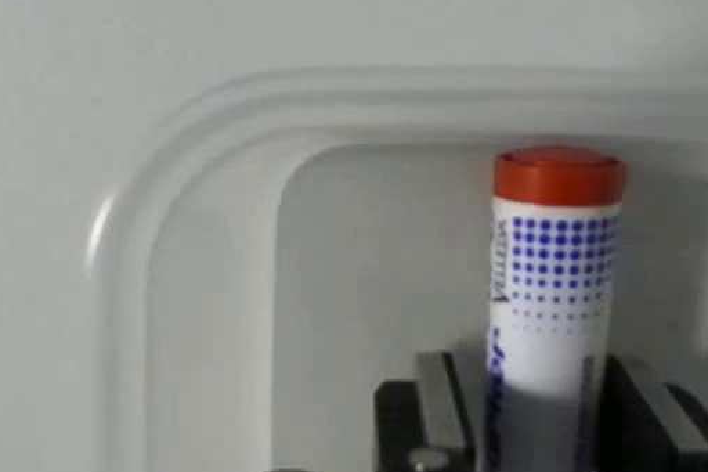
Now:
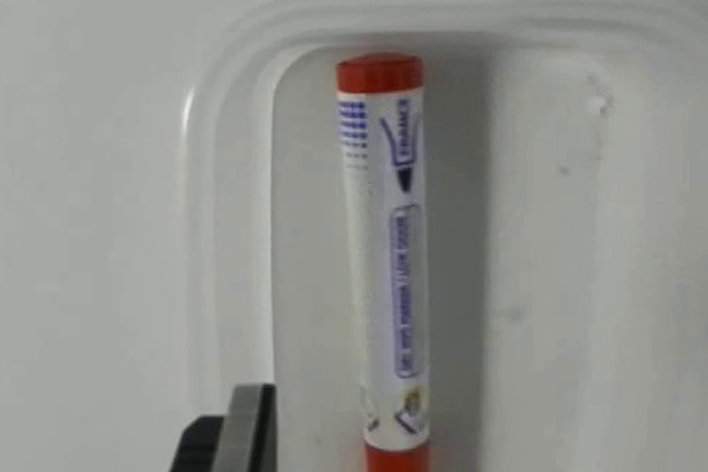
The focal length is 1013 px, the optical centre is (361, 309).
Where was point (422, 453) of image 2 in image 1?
out of view
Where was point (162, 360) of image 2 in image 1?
out of view
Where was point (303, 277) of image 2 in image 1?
hidden
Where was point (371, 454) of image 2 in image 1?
out of view
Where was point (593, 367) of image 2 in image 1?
out of view
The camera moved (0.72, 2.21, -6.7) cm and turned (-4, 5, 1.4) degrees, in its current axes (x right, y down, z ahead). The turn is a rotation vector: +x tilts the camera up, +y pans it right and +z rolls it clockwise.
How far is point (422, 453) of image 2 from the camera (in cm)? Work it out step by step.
Same point in image 1: out of view, so can't triangulate
Depth ≈ 26.5 cm
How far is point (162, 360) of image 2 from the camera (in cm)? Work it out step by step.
Same point in image 1: out of view, so can't triangulate
Depth ≈ 26.5 cm
